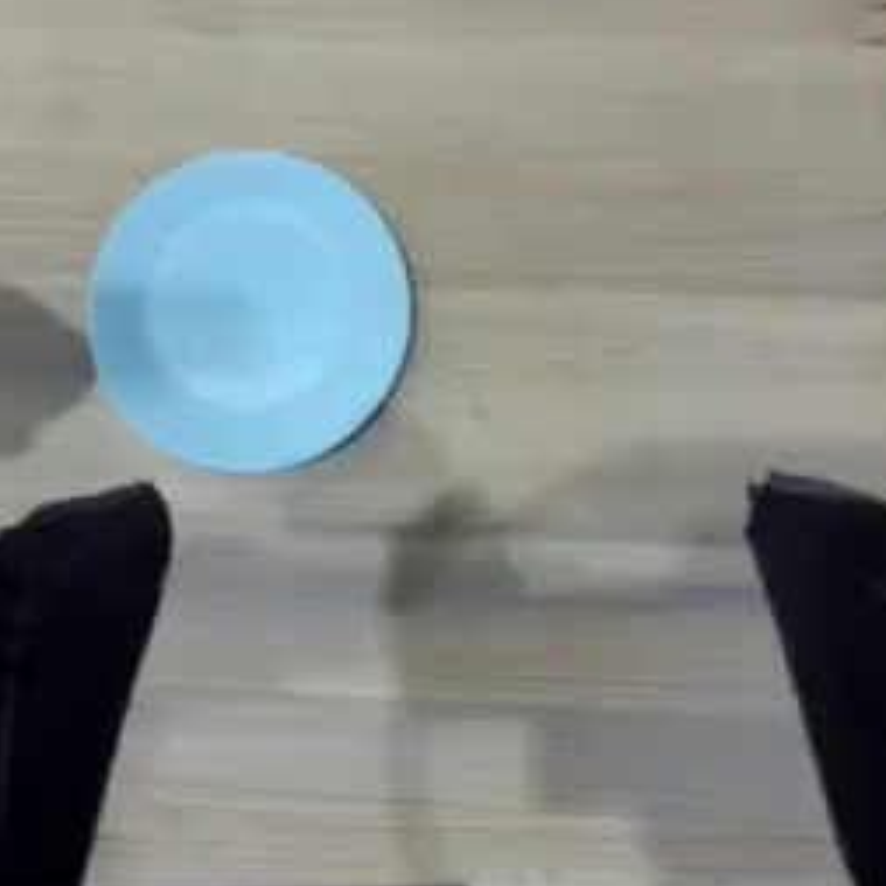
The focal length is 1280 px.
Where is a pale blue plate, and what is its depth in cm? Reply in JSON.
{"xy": [250, 278], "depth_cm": 45.3}
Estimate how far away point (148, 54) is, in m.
0.466
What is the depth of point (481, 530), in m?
0.449
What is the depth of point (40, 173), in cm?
46.5
